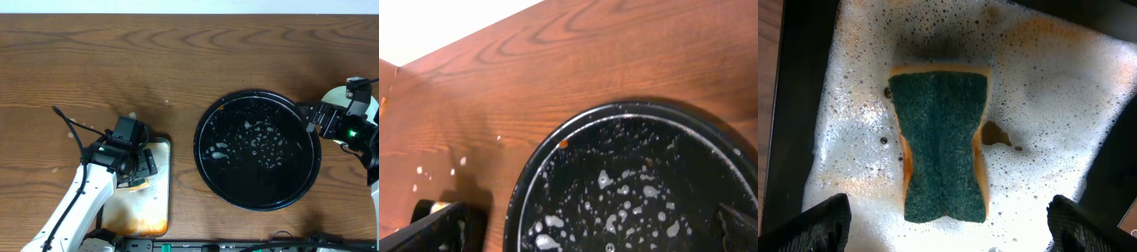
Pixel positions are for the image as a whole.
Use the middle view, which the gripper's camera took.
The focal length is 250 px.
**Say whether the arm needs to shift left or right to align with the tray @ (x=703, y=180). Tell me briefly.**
The side of the gripper that the tray @ (x=703, y=180) is on is the right.

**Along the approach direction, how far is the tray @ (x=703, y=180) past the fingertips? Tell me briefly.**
The gripper's remaining advance to be level with the tray @ (x=703, y=180) is 160 mm.

